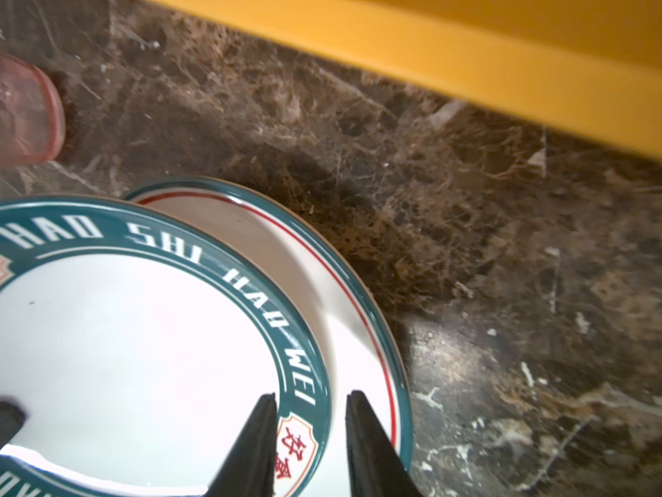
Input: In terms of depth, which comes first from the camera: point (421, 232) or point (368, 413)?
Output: Point (368, 413).
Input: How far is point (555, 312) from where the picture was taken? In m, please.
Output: 0.113 metres.
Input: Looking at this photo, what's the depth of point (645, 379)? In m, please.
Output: 0.109 metres.
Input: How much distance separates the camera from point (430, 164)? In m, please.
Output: 0.113 metres.
